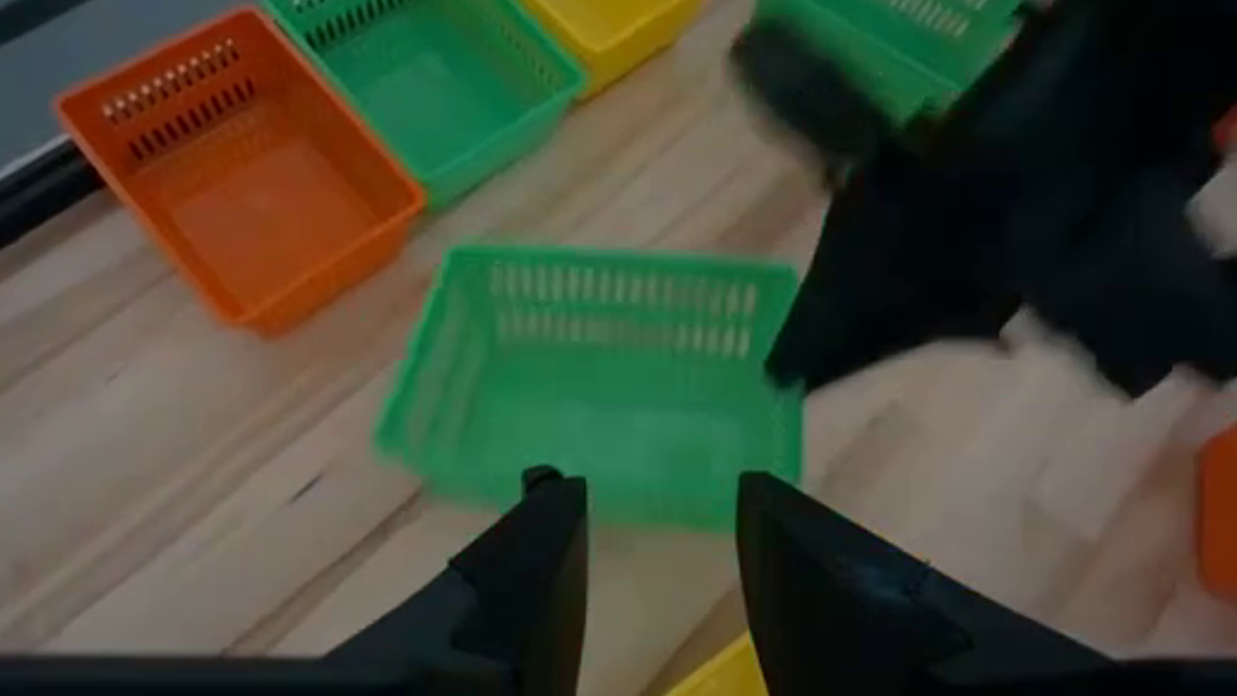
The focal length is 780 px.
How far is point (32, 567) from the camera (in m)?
0.349
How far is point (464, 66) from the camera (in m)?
0.468
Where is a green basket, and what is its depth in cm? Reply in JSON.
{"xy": [582, 368], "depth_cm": 41.8}
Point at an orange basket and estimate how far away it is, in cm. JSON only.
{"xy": [267, 190], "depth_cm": 42.3}
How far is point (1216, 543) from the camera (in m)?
0.433
